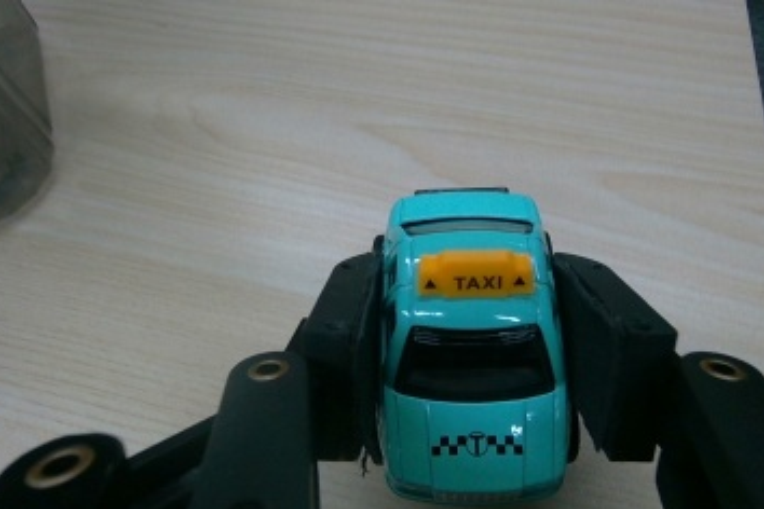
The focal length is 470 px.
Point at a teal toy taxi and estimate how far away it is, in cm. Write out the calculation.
Position in the image: (471, 356)
Edges: (384, 348), (563, 346)
Apparent size = sqrt((563 - 384)^2 + (348 - 346)^2) = 179 px
True size ≈ 3.0 cm
Depth = focal length * true size / apparent size = 470 * 3.0 / 179 = 7.9 cm
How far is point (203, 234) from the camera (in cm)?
15.3
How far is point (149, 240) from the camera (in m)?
0.152
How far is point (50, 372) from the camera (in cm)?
13.1
